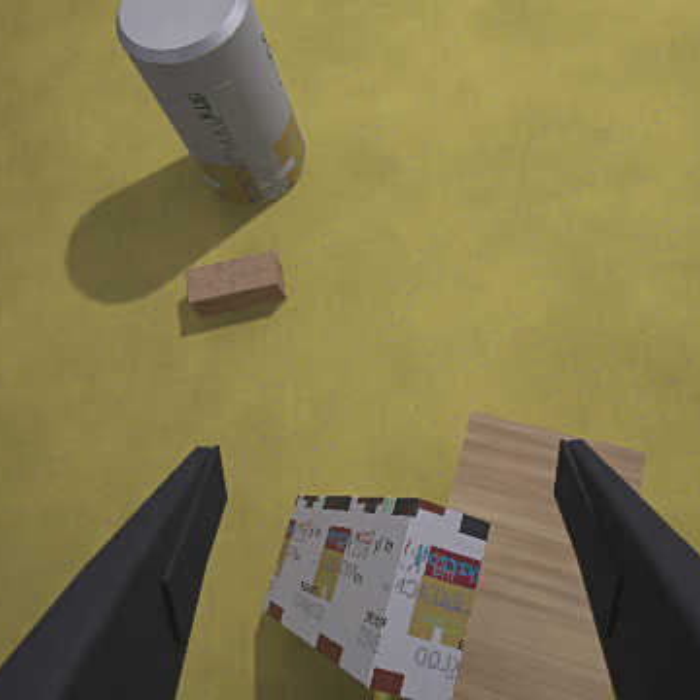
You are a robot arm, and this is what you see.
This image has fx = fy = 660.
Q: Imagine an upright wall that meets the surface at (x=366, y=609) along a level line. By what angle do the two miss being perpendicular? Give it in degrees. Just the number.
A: 58
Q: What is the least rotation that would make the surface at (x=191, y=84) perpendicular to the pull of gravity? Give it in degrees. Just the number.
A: 90
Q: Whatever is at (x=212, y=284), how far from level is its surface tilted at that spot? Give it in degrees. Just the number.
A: 1
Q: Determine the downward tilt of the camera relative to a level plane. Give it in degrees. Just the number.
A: 67
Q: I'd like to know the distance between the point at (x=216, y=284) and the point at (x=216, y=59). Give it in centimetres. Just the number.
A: 11.8
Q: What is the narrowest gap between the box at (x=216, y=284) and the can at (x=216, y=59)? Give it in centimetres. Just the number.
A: 4.6
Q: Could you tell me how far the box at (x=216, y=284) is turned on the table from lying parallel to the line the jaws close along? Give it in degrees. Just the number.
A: 9
